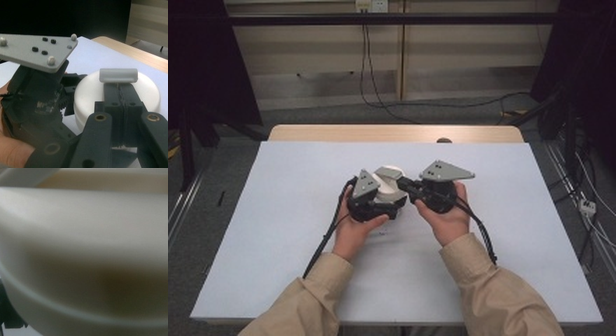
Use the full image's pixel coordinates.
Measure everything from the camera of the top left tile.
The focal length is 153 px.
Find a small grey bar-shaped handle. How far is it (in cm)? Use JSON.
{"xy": [118, 75], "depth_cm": 11.0}
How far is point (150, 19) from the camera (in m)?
1.383
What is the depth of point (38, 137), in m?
0.119
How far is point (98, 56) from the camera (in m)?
0.432
